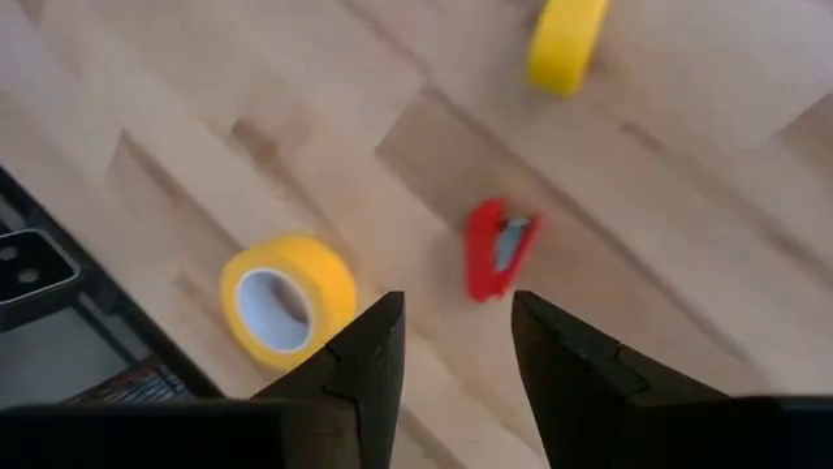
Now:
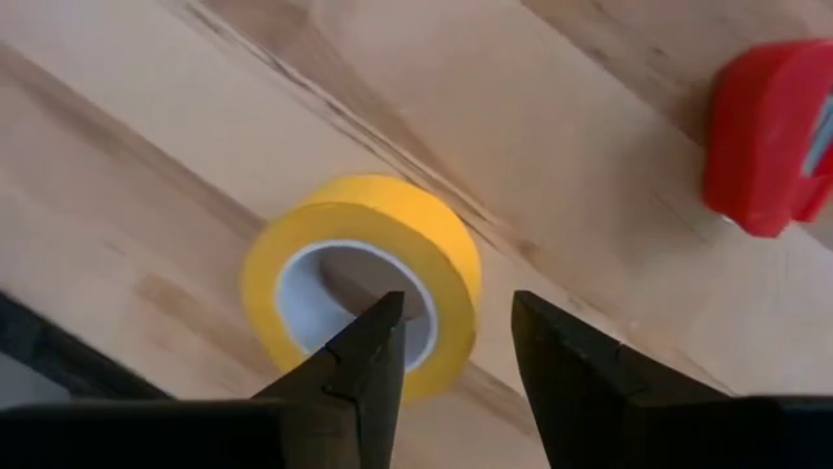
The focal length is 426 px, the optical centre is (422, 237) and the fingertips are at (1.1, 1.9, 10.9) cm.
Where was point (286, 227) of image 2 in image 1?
[248, 255]
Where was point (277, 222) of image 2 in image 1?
[246, 251]
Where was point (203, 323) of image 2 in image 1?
[211, 310]
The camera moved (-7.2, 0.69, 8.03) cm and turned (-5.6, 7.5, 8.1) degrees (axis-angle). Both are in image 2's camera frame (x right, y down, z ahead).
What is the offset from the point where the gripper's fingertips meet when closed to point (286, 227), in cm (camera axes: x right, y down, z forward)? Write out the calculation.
Match in image 1: (248, 255)
Lens distortion: small
Without the rotation = (248, 255) rotated by (5.6, -7.5, -8.1) degrees = (181, 243)
Parallax in x = 181 - 286 = -105 px
Pixels from centre = 181 - 422 = -241 px
Depth = (focal length * move right - pixels from centre * move ahead) / parallax = (426 * (-7.2) - (-241) * 8.03) / (-105) = (-3067.2 - (-1935.23)) / (-105) = -1131.97 / (-105) = 10.8 cm
Right of the camera = (x - centre x) * depth / focal length = (286 - 422) * 10.8 / 426 = -3.4 cm
Down from the camera = (y - centre y) * depth / focal length = (227 - 237) * 10.8 / 426 = -0.3 cm
From the fingertips = (right, down, depth) - fingertips = (-3.4, -0.3, 10.8) - (1.1, 1.9, 10.9) = (-4.5, -2.2, -0.1) cm
Is that point where the fingertips would close? no
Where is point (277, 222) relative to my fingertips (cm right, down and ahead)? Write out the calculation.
Match in image 1: (246, 251)
Lens distortion: small
Without the rotation = (246, 251) rotated by (5.6, -7.5, -8.1) degrees = (178, 239)
Parallax in x = 178 - 277 = -99 px
Pixels from centre = 178 - 422 = -244 px
Depth = (focal length * move right - pixels from centre * move ahead) / parallax = (426 * (-7.2) - (-244) * 8.03) / (-99) = (-3067.2 - (-1959.32)) / (-99) = -1107.88 / (-99) = 11.2 cm
Right of the camera = (x - centre x) * depth / focal length = (277 - 422) * 11.2 / 426 = -3.8 cm
Down from the camera = (y - centre y) * depth / focal length = (222 - 237) * 11.2 / 426 = -0.4 cm
From the fingertips = (right, down, depth) - fingertips = (-3.8, -0.4, 11.2) - (1.1, 1.9, 10.9) = (-4.9, -2.3, 0.3) cm
Is that point where the fingertips would close? no
